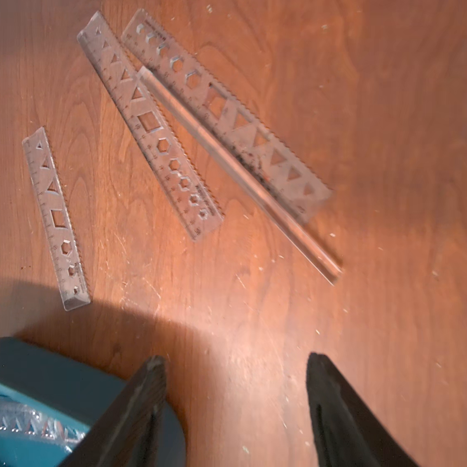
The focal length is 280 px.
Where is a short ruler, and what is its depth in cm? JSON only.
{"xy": [296, 187], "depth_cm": 19.6}
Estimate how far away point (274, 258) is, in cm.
20.1
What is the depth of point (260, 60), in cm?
20.2
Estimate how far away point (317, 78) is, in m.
0.192
